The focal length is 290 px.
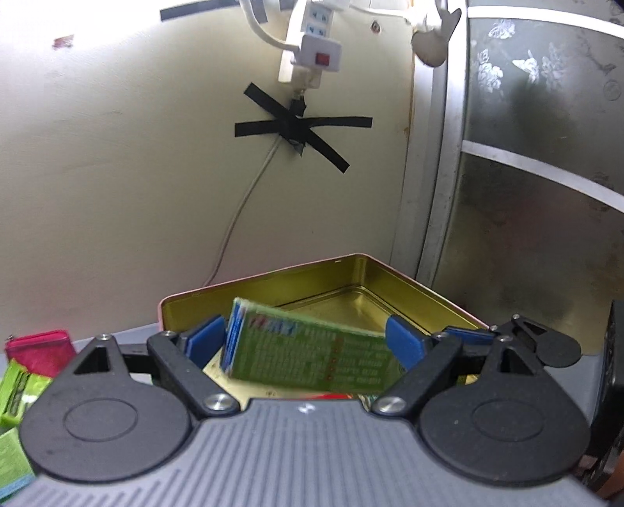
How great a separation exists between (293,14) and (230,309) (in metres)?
0.400

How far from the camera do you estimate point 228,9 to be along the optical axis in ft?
0.861

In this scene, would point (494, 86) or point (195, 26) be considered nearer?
point (195, 26)

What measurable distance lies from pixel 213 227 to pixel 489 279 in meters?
0.496

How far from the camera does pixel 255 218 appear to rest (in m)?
0.409

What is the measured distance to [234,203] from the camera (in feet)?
1.255

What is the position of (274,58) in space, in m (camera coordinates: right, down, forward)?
(-0.041, -0.254, 0.324)

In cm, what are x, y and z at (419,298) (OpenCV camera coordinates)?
(15.2, 6.3, 36.3)

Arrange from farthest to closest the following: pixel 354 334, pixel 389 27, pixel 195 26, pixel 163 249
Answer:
pixel 389 27, pixel 163 249, pixel 195 26, pixel 354 334

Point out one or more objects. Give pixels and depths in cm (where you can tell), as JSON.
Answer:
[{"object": "cream wall", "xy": [117, 156], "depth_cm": 27.6}, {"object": "long flat green cardboard box", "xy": [312, 351]}, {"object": "white power strip", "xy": [318, 51], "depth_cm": 28.5}, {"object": "grey tabletop", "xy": [129, 332], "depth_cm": 35.1}]

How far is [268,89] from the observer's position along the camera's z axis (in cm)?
34.0

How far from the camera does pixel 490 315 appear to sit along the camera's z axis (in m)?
0.487

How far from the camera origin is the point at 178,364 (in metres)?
0.076

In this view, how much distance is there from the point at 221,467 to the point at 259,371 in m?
0.091

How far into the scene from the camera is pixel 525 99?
0.328 meters

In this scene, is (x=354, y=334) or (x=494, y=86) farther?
(x=494, y=86)

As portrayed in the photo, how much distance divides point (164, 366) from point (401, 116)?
542 mm

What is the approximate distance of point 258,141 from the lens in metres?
0.365
